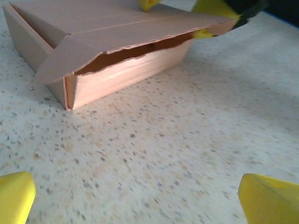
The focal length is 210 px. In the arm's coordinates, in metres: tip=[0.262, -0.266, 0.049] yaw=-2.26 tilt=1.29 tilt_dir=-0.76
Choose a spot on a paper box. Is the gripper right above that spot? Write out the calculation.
Paper box: at (102, 49)
Going straight down, the gripper lands at: (119, 214)
Error right in the image ≈ -0.026 m
Error up in the image ≈ 0.054 m
Image right, in the arm's axes = (cos(yaw), sin(yaw)) = (cos(-2.26), sin(-2.26)) = (-0.636, -0.772)
Image up, in the arm's axes = (-sin(yaw), cos(yaw)) = (0.772, -0.636)
Move = error right × image right + error up × image up = -0.026 × (-0.636, -0.772) + 0.054 × (0.772, -0.636) = (0.058, -0.014) m
New position = tip + move = (0.262, -0.266) + (0.058, -0.014) = (0.320, -0.280) m
Distance to move = √(0.058² + (-0.014)²) = 0.060 m
Lined up (within 0.02 m)? 0.060 ≥ 0.02, so no
